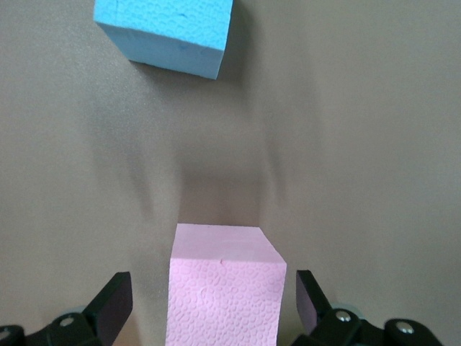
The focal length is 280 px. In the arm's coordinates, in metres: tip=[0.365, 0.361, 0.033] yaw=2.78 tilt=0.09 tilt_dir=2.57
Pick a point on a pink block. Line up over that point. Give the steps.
Pink block: pixel (224, 288)
Where the gripper would land: (213, 275)
Gap right in the image ≈ 0.004 m
Gap up in the image ≈ 0.006 m (measured in the arm's xy plane; from this camera angle, the point appears below the landing spot)
Image right, in the arm's axes = (cos(yaw), sin(yaw)) = (cos(2.78), sin(2.78)) = (-0.935, 0.354)
Image up, in the arm's axes = (-sin(yaw), cos(yaw)) = (-0.354, -0.935)
Move = gap right * image right + gap up * image up = 0.004 * (-0.935, 0.354) + 0.006 * (-0.354, -0.935) = (-0.006, -0.004) m
New position = tip + move = (0.365, 0.361) + (-0.006, -0.004) = (0.359, 0.357) m
Distance to move = sqrt((-0.006)^2 + (-0.004)^2) = 0.007 m
Lined up to begin with (within 0.02 m)? 0.007 < 0.02, so yes
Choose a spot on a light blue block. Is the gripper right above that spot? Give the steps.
Light blue block: pixel (165, 32)
Where the gripper would land: (213, 275)
Gap right in the image ≈ -0.021 m
Gap up in the image ≈ 0.128 m
Image right, in the arm's axes = (cos(yaw), sin(yaw)) = (cos(2.78), sin(2.78)) = (-0.935, 0.354)
Image up, in the arm's axes = (-sin(yaw), cos(yaw)) = (-0.354, -0.935)
Move = gap right * image right + gap up * image up = -0.021 * (-0.935, 0.354) + 0.128 * (-0.354, -0.935) = (-0.026, -0.127) m
New position = tip + move = (0.365, 0.361) + (-0.026, -0.127) = (0.339, 0.234) m
Distance to move = sqrt((-0.026)^2 + (-0.127)^2) = 0.130 m
Lined up (within 0.02 m)? 0.130 >= 0.02, so no
